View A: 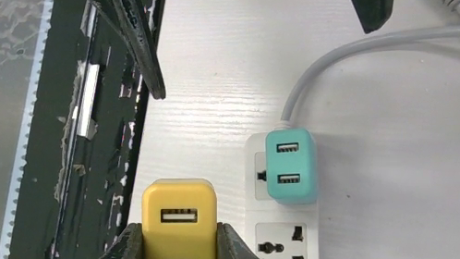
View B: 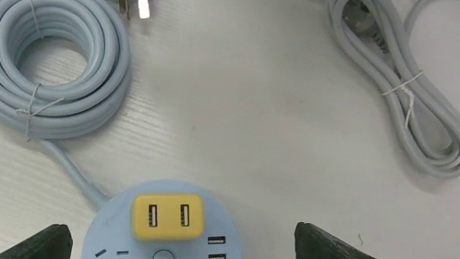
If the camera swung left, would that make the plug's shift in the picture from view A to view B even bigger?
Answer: no
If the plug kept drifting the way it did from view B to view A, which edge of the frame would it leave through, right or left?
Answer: right
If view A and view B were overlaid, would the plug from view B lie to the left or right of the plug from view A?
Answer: left
